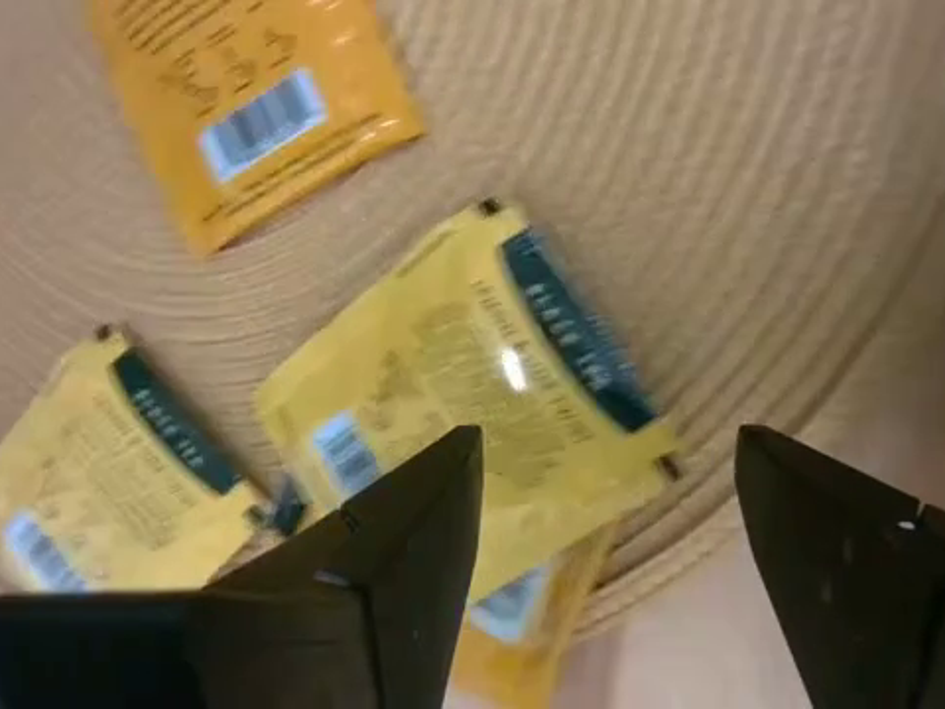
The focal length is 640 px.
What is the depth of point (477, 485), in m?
0.095
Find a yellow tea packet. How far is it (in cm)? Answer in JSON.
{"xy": [518, 627], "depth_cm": 13.6}
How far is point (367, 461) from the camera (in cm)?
13.8
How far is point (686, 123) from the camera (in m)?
0.122
